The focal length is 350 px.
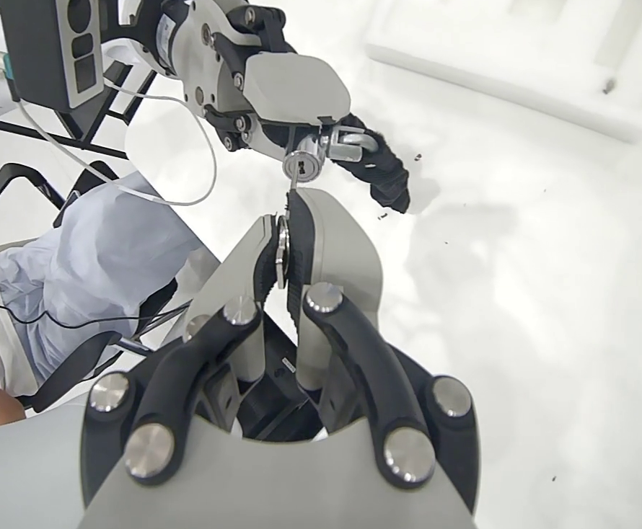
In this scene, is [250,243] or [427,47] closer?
[250,243]

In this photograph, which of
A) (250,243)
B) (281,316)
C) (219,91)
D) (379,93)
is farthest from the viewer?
(281,316)

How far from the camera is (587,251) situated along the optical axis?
1.169 feet

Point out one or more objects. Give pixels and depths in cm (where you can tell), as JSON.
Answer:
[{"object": "keyhole", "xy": [300, 166], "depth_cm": 15.7}, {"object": "black cable", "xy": [384, 176]}]

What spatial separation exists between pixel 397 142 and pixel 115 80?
92.8 cm

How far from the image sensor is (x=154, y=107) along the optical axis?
563 millimetres

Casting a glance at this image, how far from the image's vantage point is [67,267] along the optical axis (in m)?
0.620

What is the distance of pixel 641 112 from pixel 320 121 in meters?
0.329

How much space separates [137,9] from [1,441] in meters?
0.393

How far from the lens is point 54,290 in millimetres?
657

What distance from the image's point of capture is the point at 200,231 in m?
0.539

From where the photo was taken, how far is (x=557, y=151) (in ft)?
1.166

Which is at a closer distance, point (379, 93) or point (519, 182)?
point (519, 182)

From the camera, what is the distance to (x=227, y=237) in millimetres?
519

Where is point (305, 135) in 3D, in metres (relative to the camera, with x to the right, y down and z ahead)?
(-0.008, -0.063, 0.161)

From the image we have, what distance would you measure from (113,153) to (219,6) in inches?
47.97

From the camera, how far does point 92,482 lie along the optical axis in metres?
0.059

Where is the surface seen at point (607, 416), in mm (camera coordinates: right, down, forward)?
(283, 151, 363)
